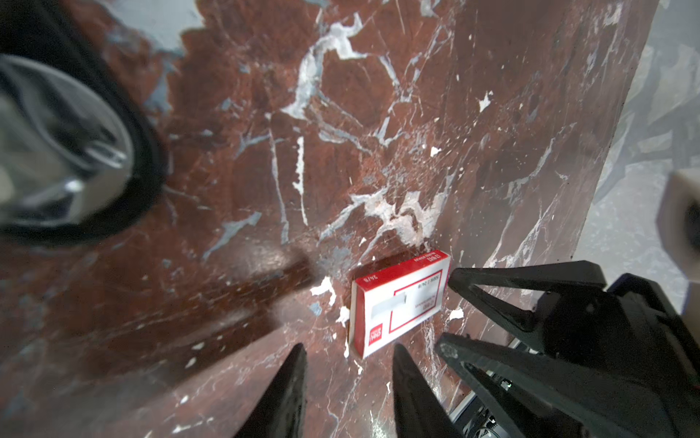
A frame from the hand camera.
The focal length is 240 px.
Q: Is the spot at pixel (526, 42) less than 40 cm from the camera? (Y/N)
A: Y
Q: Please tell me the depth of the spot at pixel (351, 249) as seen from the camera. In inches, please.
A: 4.6 in
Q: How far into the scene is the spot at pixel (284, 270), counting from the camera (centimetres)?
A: 9.9 cm
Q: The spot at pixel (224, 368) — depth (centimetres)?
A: 9.5 cm
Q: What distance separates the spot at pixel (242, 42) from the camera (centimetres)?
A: 7.0 cm
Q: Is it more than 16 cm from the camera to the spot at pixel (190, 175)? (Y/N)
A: N
